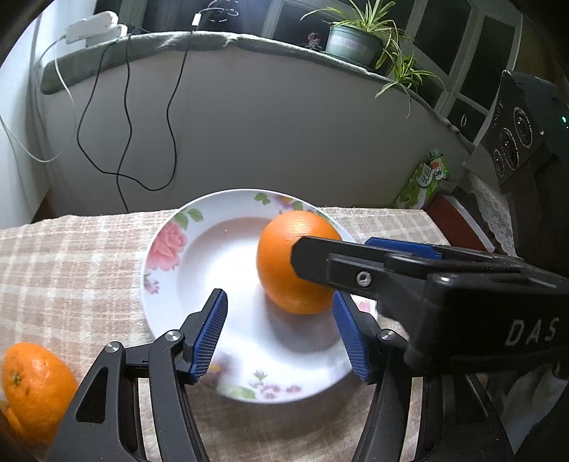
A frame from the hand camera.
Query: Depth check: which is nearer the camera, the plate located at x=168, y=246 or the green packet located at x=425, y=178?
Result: The plate.
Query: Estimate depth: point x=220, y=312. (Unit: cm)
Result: 10.6 cm.
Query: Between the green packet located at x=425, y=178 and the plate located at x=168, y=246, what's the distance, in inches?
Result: 33.1 in.
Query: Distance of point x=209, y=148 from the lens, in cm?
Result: 44.3 cm.
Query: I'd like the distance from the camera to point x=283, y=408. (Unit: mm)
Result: 117 mm.
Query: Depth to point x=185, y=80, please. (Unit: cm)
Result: 30.4 cm.
